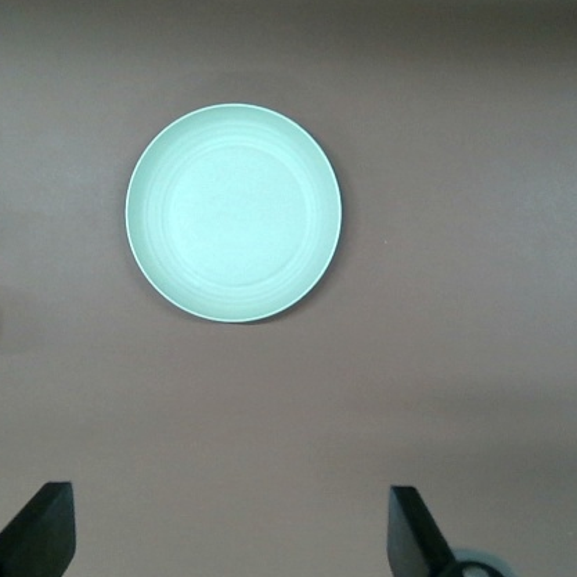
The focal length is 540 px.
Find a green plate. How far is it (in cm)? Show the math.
Position in the image: (234, 213)
Edge pixels: (233, 104), (233, 323)
Size in pixels = 323 - 104 = 219 px
True size ≈ 23.3 cm
Distance = focal length × true size / size in pixels = 540 × 23.3 / 219 = 57.5 cm
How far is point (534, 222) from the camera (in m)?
0.568
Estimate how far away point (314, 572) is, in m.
0.604
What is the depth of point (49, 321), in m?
0.603
